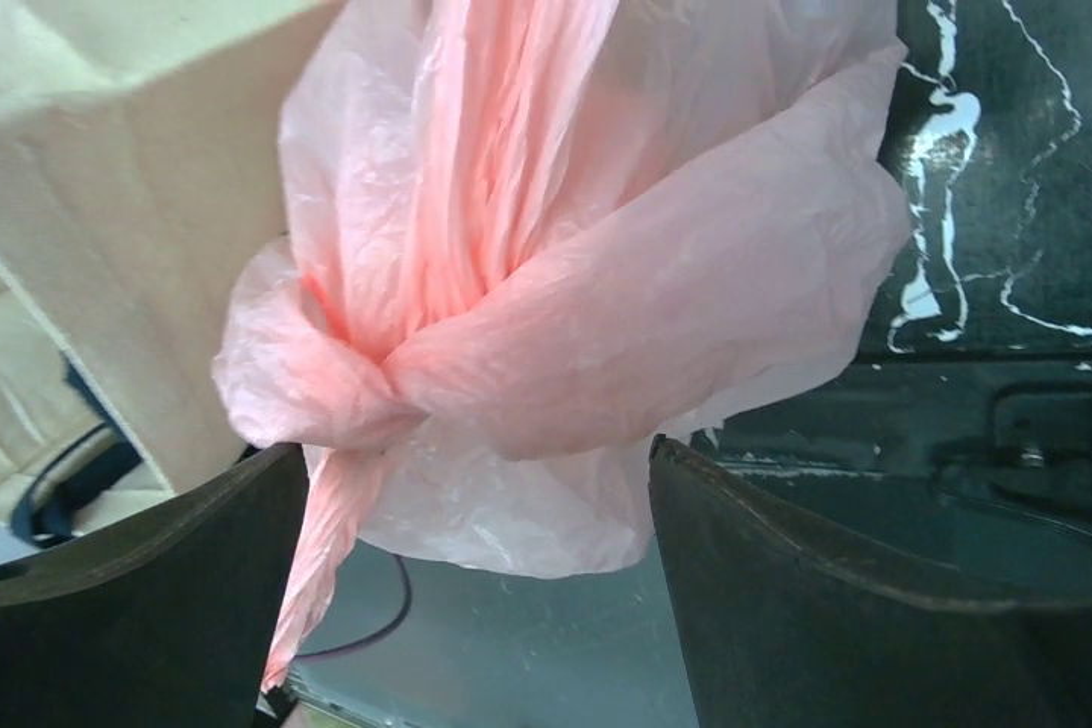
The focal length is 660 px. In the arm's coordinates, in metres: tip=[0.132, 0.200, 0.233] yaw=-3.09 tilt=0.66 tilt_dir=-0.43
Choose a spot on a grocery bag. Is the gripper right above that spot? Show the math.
Grocery bag: pixel (571, 311)
Spot straight below the gripper: (743, 192)
Offset right in the image ≈ 0.012 m (measured in the arm's xy plane; from this camera angle, the point appears left of the landing spot)
Offset up in the image ≈ 0.031 m (measured in the arm's xy plane; from this camera angle, the point appears below the landing spot)
Image right, in the arm's axes = (cos(yaw), sin(yaw)) = (cos(-3.09), sin(-3.09)) = (-0.999, -0.052)
Image up, in the arm's axes = (-sin(yaw), cos(yaw)) = (0.052, -0.999)
Move = offset right * image right + offset up * image up = 0.012 * (-0.999, -0.052) + 0.031 * (0.052, -0.999) = (-0.010, -0.032) m
New position = tip + move = (0.132, 0.200) + (-0.010, -0.032) = (0.122, 0.168) m
Distance to move = sqrt((-0.010)^2 + (-0.032)^2) = 0.034 m
Lined up (within 0.02 m)? 0.034 >= 0.02, so no
